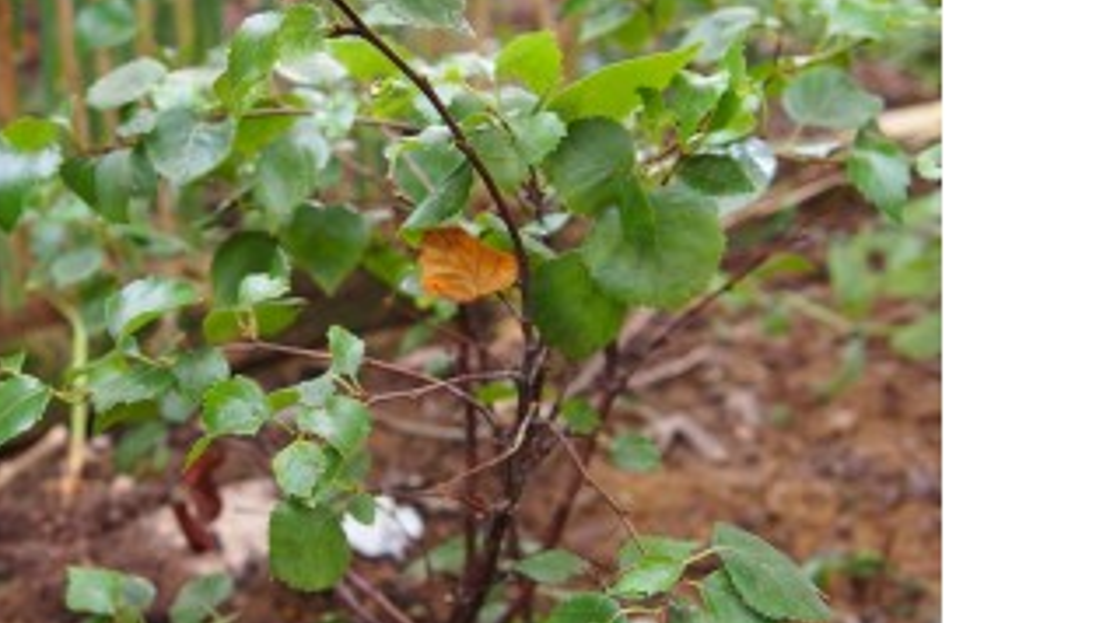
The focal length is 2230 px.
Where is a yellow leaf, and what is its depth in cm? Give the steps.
Location: (463, 267)
Edge pixels: (421, 257), (512, 278)
Apparent size = √((512 − 421)² + (278 − 257)²) = 93 px
Actual size ≈ 3.1 cm
Depth = focal length × actual size ÷ apparent size = 2230 × 3.1 ÷ 93 = 74.3 cm
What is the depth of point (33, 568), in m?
1.128
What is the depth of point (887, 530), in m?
1.238
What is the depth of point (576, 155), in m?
0.684
